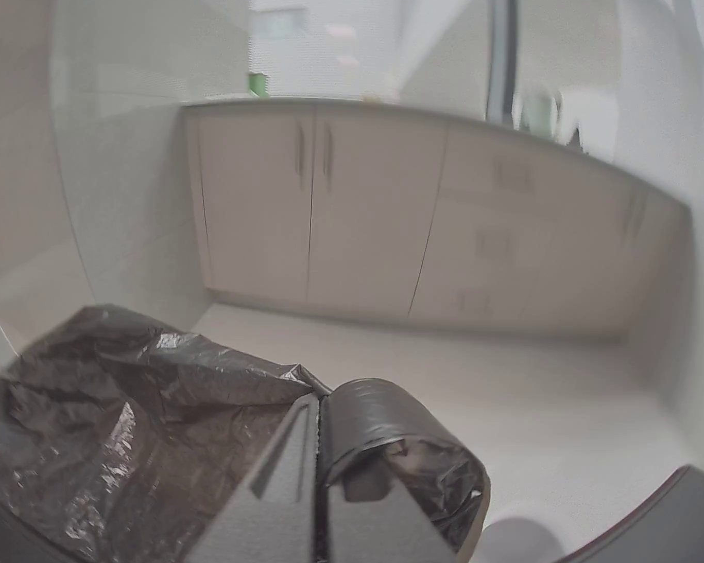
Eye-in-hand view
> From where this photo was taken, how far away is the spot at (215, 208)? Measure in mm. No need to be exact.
792 mm
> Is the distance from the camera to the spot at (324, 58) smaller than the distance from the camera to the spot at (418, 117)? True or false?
False
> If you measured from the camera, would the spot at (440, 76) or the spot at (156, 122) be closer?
The spot at (156, 122)
